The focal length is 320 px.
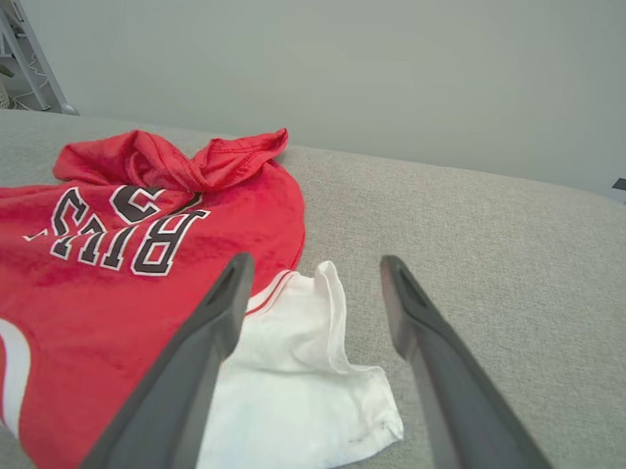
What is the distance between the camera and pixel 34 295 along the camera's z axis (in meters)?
0.214

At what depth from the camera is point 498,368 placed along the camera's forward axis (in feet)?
0.675

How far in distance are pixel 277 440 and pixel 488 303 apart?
0.176m

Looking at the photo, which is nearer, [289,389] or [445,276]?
[289,389]

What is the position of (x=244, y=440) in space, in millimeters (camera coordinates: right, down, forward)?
(-36, 108, 166)

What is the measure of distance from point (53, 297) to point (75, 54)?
67.2cm

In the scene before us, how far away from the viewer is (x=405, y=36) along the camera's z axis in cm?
46.4

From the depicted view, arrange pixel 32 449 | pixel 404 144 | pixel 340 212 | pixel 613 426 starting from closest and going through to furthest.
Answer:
pixel 32 449 < pixel 613 426 < pixel 340 212 < pixel 404 144

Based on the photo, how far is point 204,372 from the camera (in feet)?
0.228

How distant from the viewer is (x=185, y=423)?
60 millimetres

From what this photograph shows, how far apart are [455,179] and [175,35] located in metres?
0.531

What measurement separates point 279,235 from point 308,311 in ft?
0.263

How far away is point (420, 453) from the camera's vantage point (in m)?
0.171

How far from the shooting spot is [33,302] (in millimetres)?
210

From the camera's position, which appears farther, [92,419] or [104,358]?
[104,358]

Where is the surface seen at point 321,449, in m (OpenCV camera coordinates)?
(0.005, 0.114, 0.168)

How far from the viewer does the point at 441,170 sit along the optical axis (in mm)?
396
